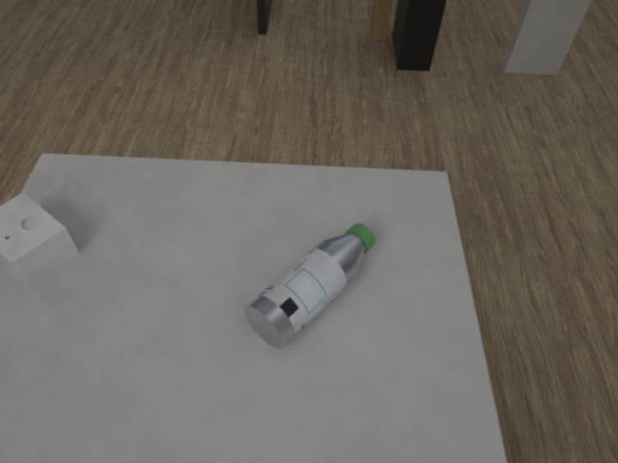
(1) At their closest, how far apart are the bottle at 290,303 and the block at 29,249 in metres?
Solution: 0.20 m
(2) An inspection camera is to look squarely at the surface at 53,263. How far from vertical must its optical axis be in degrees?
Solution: 90 deg
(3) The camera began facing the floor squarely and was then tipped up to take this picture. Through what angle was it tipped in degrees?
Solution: 40 deg
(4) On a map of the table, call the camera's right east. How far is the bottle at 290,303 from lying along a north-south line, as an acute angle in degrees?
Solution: 40 deg
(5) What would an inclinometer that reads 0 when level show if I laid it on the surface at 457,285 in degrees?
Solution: 0 deg
